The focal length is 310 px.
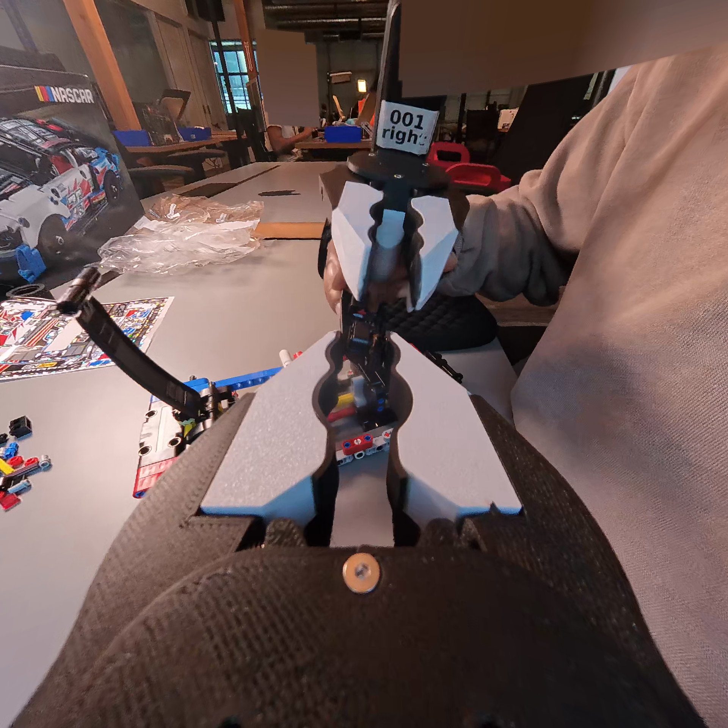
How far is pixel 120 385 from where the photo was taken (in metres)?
0.30

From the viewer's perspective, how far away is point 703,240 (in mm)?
143

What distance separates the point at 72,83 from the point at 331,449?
0.76 meters

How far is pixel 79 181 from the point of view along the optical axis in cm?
50.0

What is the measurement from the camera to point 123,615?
0.05m

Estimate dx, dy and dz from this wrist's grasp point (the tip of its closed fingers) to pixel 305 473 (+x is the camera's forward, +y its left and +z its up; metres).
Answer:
(-0.082, 0.014, -0.040)

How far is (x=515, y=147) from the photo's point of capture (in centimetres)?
111.2

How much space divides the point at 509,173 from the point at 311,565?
1.39 meters

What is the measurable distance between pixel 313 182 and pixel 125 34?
18.619 feet

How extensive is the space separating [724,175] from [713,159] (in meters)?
0.02

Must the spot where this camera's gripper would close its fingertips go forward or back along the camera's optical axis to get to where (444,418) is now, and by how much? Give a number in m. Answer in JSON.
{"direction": "back", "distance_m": 0.066}

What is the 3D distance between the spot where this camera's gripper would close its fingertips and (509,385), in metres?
0.21

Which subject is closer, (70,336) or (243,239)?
(70,336)

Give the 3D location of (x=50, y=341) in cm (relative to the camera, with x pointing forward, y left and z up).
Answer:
(36.1, 37.1, 2.6)

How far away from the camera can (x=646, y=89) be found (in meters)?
0.22

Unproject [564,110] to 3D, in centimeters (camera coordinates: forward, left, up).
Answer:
(88.9, -58.2, 73.9)

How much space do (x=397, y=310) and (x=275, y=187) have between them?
86.5 centimetres

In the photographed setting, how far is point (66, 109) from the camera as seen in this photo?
472 millimetres

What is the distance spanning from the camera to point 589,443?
0.18 m

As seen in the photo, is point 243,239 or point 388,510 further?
point 243,239

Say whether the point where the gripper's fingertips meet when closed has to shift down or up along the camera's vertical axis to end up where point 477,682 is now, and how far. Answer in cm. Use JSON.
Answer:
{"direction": "down", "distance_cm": 5.6}

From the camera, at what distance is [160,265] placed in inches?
19.11

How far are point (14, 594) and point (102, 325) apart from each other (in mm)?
161

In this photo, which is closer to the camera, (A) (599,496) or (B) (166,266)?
(A) (599,496)

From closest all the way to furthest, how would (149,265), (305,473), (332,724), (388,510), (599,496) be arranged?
1. (332,724)
2. (305,473)
3. (599,496)
4. (388,510)
5. (149,265)

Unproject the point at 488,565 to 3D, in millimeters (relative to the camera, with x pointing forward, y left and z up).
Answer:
(51, -21, -34)

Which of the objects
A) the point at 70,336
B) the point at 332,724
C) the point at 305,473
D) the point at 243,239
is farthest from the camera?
the point at 243,239
